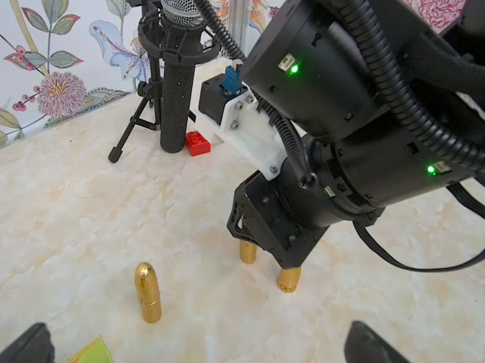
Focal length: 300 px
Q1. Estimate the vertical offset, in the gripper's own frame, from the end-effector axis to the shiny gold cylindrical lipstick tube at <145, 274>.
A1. down 9.3 cm

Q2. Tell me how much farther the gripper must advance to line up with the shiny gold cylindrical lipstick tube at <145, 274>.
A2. 12.0 cm

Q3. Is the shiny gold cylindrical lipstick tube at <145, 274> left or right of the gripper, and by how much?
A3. left 4.4 cm

